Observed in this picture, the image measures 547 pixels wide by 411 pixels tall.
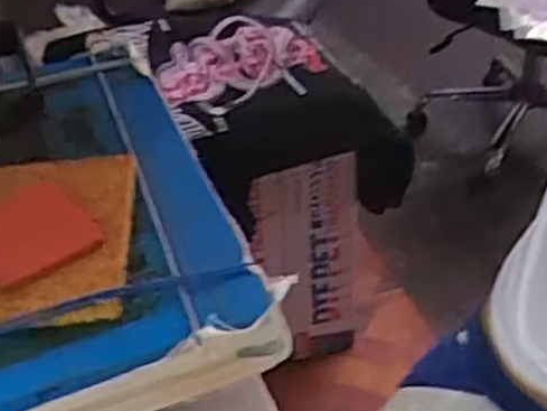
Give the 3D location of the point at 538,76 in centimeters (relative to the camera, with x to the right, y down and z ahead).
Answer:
(72.5, -35.2, 229.4)

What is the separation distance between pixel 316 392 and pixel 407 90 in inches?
45.38

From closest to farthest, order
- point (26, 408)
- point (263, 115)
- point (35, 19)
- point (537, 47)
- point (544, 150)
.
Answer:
point (26, 408) < point (263, 115) < point (537, 47) < point (544, 150) < point (35, 19)

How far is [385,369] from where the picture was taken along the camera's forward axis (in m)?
1.839

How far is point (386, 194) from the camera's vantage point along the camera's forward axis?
1.593m

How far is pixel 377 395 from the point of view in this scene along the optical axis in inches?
72.00

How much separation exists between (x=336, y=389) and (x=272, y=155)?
2.004 feet

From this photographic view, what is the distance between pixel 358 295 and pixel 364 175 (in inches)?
16.94

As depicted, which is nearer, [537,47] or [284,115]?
[284,115]

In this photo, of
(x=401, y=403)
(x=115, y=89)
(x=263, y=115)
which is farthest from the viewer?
(x=263, y=115)

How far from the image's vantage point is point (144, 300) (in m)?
0.545

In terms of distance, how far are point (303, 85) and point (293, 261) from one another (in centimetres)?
37.3

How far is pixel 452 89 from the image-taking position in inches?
103.70

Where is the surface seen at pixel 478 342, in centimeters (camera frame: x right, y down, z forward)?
(10.4, 6.9, 42.5)

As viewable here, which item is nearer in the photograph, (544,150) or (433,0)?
(433,0)

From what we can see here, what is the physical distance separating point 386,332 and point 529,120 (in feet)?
2.877

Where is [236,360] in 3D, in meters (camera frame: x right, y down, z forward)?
(-0.024, 0.099, 0.538)

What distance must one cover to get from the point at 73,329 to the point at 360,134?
3.219ft

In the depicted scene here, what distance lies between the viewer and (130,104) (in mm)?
773

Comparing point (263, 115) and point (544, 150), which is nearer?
point (263, 115)

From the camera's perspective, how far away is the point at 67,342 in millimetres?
528

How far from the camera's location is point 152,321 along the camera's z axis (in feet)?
1.742

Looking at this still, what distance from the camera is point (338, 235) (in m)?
1.677
